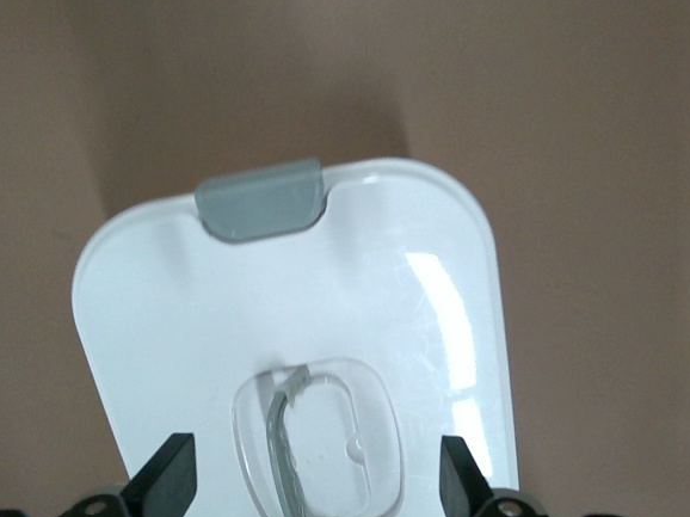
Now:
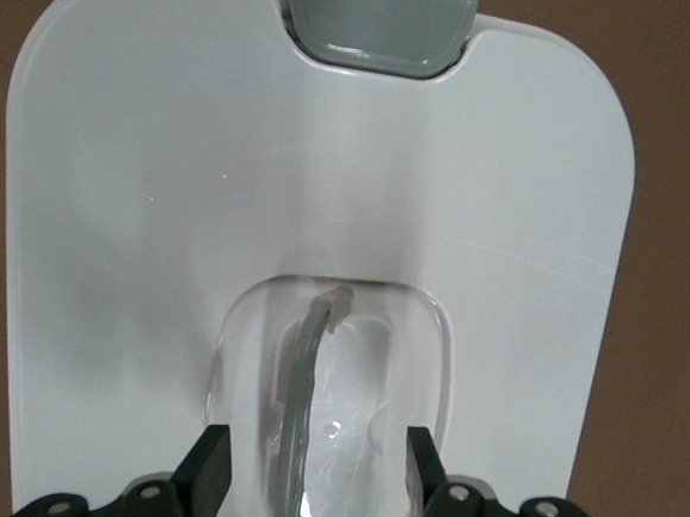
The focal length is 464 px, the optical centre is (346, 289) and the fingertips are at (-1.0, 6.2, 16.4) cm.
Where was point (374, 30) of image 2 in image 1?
[261, 212]
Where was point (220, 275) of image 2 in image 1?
[222, 382]
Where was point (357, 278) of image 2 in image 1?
[307, 362]
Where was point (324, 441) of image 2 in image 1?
[318, 464]
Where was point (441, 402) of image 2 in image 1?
[394, 423]
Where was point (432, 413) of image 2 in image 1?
[390, 431]
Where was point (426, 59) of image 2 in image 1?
[303, 217]
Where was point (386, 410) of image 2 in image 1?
[355, 436]
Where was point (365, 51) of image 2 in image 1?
[261, 226]
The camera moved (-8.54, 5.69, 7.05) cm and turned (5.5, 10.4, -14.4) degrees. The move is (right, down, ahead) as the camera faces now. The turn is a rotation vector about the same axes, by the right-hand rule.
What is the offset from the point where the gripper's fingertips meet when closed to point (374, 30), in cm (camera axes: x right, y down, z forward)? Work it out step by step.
In image 1: (261, 212)
Lens distortion: small
With the camera's turn undone = (261, 212) rotated by (-5.5, -10.4, 14.4) degrees = (190, 224)
Shift in y = 224 - 30 = 194 px
Pixels from centre = 224 - 289 = -65 px
Depth = (focal length * move down - pixels from centre * move ahead) / shift = (464 * 5.69 - (-65) * 7.05) / 194 = (2640.16 - (-458.25)) / 194 = 3098.41 / 194 = 16.0 cm
Right of the camera = (x - centre x) * depth / focal length = (374 - 346) * 16.0 / 464 = 1.0 cm
Down from the camera = (y - centre y) * depth / focal length = (30 - 289) * 16.0 / 464 = -8.9 cm
From the fingertips = (right, down, depth) - fingertips = (1.0, -8.9, 16.0) - (-1.0, 6.2, 16.4) = (2.0, -15.1, -0.4) cm
Would the fingertips close on that exact spot? no
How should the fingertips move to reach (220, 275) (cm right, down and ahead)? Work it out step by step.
In image 1: (222, 382)
Lens distortion: small
With the camera's turn undone = (222, 382) rotated by (-5.5, -10.4, 14.4) degrees = (95, 389)
Shift in x = 95 - 220 = -125 px
Pixels from centre = 95 - 346 = -251 px
Depth = (focal length * move right - pixels from centre * move ahead) / shift = (464 * (-8.54) - (-251) * 7.05) / (-125) = (-3962.56 - (-1769.55)) / (-125) = -2193.01 / (-125) = 17.5 cm
Right of the camera = (x - centre x) * depth / focal length = (220 - 346) * 17.5 / 464 = -4.8 cm
Down from the camera = (y - centre y) * depth / focal length = (275 - 289) * 17.5 / 464 = -0.5 cm
From the fingertips = (right, down, depth) - fingertips = (-4.8, -0.5, 17.5) - (-1.0, 6.2, 16.4) = (-3.8, -6.7, 1.1) cm
Would the fingertips close on that exact spot? no
